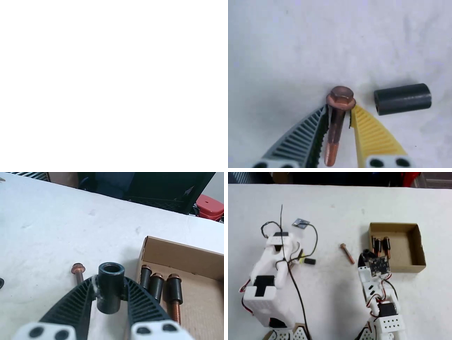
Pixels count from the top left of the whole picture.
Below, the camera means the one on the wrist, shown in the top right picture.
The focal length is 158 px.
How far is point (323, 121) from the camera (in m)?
0.110
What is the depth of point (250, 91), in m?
0.118
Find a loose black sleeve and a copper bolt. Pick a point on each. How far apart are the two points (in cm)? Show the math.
Loose black sleeve: pixel (402, 99), depth ≈ 10.5 cm
Copper bolt: pixel (336, 122), depth ≈ 11.6 cm
Gap across the image ≈ 4.8 cm
Depth gap = 11.6 - 10.5 = 1.1 cm
Straight-line distance = √(gap across the image² + depth gap²) = √(4.8² + 1.1²) = 4.9 cm
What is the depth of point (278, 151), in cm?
8.3
